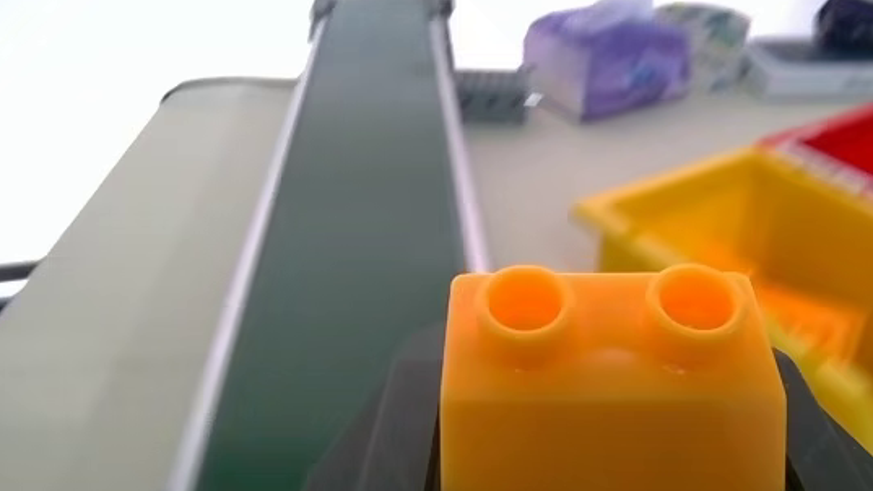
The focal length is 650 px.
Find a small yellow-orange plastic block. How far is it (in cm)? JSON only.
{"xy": [615, 402], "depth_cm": 6.0}
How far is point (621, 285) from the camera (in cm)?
6.9
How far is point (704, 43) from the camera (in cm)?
57.0
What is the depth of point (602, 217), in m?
0.27
